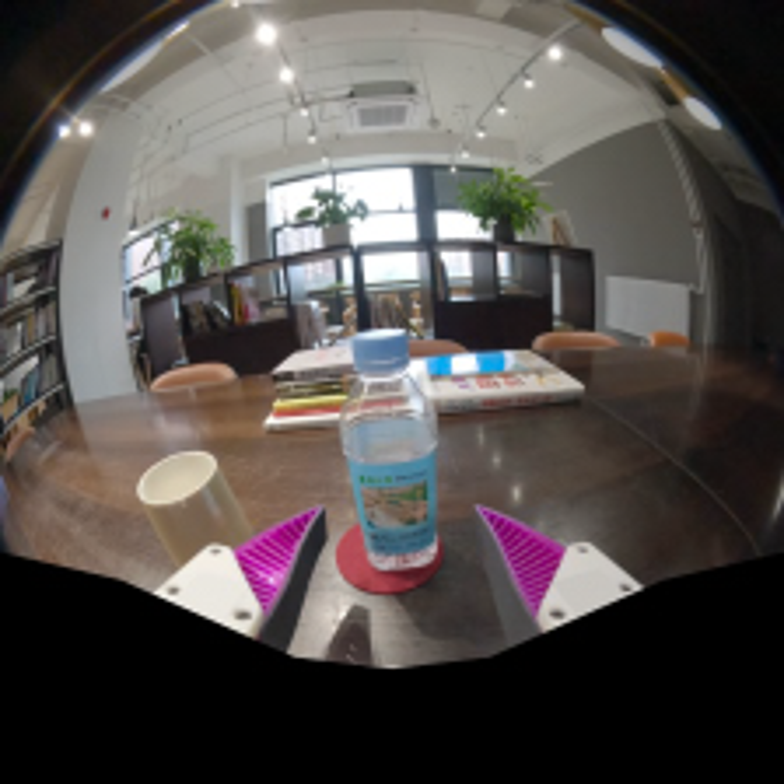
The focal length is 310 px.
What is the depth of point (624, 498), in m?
0.230
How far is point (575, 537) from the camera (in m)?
0.207
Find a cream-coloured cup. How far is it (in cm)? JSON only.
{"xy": [187, 498], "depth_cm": 16.9}
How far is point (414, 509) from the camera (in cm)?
18.4
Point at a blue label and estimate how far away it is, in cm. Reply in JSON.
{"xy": [397, 502], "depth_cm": 18.0}
